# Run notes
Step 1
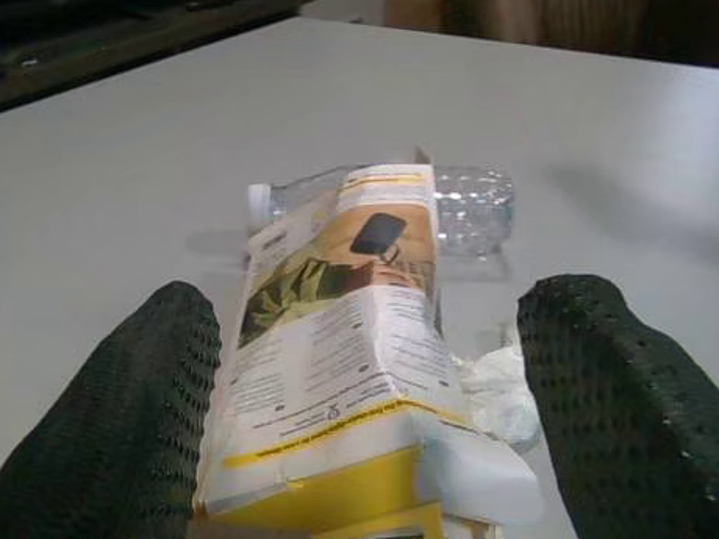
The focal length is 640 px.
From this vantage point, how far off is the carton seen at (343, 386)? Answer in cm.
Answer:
20.5 centimeters.
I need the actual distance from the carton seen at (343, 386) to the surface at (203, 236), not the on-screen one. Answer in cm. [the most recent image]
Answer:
21.5 centimeters.
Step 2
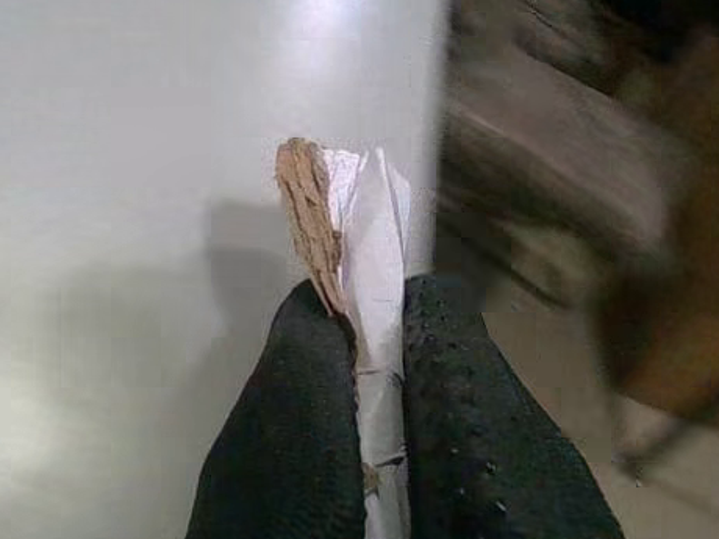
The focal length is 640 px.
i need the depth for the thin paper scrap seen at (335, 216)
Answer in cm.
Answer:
9.8 centimeters.
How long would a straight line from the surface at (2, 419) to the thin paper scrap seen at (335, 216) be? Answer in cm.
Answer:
5.8 centimeters.
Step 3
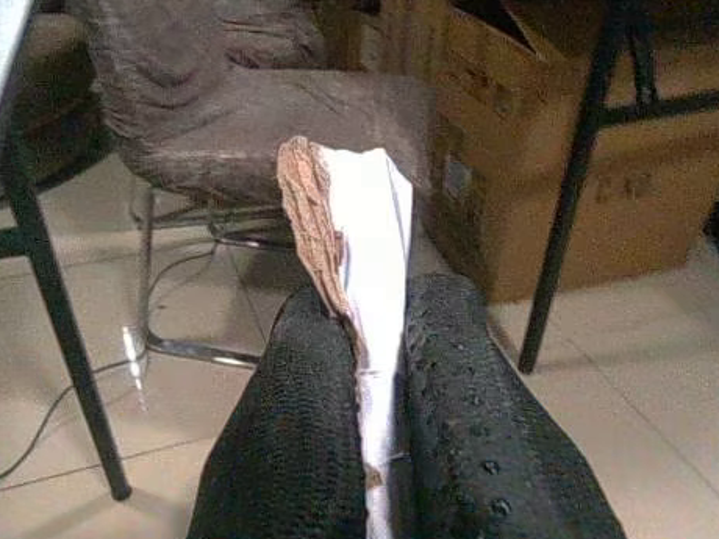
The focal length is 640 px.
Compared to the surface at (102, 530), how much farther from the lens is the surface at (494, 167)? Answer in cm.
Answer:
25.9 centimeters.
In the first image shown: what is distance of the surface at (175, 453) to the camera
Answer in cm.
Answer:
7.4 centimeters.
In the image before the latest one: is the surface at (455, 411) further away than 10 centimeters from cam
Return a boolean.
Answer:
False
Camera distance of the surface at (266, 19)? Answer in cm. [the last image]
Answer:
131.7 centimeters.
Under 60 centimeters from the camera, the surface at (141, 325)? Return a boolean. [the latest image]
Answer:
False
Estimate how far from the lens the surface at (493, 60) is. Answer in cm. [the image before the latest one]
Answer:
100.1 centimeters.
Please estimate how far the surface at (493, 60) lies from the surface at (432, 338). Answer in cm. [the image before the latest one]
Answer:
100.2 centimeters.
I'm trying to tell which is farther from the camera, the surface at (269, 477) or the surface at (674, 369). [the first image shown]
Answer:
The surface at (269, 477).
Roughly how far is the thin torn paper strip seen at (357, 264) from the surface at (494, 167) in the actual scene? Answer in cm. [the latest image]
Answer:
106.4 centimeters.
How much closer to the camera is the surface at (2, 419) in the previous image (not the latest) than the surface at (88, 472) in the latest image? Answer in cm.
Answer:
81.9 centimeters.
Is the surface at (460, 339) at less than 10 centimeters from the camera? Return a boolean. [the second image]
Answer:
True
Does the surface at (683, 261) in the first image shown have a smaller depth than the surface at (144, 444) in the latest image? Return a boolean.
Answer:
True
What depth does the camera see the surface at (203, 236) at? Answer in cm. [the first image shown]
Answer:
39.1 centimeters.
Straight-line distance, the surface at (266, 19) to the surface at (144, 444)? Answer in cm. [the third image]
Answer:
87.9 centimeters.
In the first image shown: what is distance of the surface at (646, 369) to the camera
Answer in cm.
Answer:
7.3 centimeters.
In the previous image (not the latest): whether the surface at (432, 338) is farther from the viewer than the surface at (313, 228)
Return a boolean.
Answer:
False
